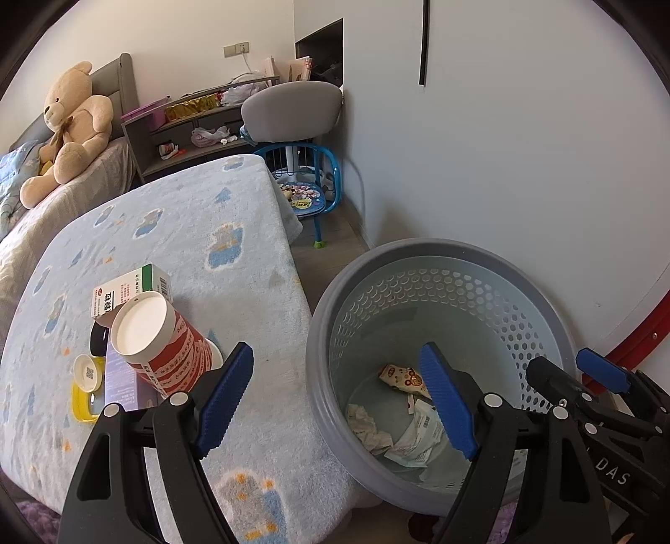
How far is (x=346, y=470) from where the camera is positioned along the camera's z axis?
14.5cm

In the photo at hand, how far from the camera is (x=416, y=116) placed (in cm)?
44.5

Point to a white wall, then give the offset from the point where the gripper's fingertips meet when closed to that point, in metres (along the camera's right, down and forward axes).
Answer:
(503, 147), offset (0.242, -0.236, 0.146)

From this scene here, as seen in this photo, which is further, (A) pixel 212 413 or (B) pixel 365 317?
(B) pixel 365 317

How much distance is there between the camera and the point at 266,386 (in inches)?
7.40

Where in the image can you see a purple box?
[122, 385]

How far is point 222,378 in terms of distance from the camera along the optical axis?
0.083 meters

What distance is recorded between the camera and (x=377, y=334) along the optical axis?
1.095ft

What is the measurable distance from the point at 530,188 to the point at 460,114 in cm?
18.2

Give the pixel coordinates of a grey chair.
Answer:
(293, 109)

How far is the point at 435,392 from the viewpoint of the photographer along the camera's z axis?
0.094m

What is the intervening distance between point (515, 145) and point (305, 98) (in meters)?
0.700

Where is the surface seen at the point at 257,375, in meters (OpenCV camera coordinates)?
(-0.064, 0.073, 0.194)

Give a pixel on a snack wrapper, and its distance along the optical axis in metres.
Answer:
(398, 375), 0.393 metres

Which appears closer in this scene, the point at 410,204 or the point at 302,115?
the point at 410,204

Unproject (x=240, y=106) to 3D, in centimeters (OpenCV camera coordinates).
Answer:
(-55.9, -103.8, 115.4)

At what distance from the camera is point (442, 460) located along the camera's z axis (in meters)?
0.307

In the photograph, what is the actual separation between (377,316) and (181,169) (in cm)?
128.4

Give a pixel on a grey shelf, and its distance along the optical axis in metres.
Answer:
(189, 134), 1.128 metres

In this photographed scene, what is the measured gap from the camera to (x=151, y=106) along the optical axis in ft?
3.000

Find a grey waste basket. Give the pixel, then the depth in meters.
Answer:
(320,331), 0.185 meters

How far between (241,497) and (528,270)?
42.4 cm

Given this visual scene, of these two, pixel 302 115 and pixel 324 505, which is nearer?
pixel 324 505
